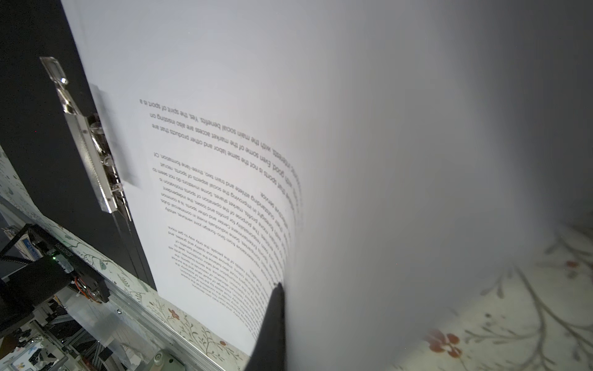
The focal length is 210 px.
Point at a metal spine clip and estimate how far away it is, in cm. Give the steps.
Location: (85, 128)
Edges: (75, 143), (103, 131)
Size in the image = sqrt((103 - 75)**2 + (143 - 131)**2) = 30 px
Actual size ~ 2.0 cm
Depth = focal length * actual size / size in the image = 210 * 2.0 / 30 = 14.0 cm
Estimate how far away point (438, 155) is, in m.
0.08
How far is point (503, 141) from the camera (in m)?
0.07
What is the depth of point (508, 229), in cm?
7.6
